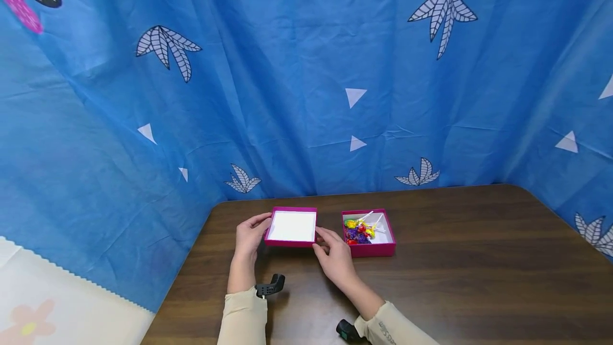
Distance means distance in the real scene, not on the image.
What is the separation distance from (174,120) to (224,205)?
338mm

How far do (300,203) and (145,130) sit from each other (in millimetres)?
491

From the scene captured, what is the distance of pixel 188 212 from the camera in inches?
23.69

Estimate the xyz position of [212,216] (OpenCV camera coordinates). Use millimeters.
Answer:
(-314, 160, 730)

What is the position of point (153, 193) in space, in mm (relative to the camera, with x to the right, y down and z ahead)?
(-333, 51, 478)

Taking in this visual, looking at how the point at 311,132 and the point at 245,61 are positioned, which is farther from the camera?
the point at 311,132

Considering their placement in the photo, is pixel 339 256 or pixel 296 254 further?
pixel 296 254

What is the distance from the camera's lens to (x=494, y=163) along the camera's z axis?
2.092 ft

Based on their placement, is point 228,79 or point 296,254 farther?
point 296,254

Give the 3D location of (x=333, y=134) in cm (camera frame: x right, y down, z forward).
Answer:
(6.9, -11.1, 58.4)

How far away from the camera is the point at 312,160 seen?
64.3 centimetres

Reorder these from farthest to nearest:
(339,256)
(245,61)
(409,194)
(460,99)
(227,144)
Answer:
(409,194) > (227,144) > (460,99) > (245,61) > (339,256)

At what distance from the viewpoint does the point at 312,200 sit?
76.5cm

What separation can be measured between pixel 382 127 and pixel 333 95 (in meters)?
0.173

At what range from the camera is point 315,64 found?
483mm

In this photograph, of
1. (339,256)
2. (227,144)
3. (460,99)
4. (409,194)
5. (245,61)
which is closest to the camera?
(339,256)

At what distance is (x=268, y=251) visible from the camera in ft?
1.952

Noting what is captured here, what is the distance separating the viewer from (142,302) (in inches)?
18.15

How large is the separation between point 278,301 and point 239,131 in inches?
18.42

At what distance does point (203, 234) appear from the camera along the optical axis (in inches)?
26.80

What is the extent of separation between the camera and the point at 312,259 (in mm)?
562

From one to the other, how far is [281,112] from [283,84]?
8.3 centimetres

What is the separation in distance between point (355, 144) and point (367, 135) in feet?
0.145
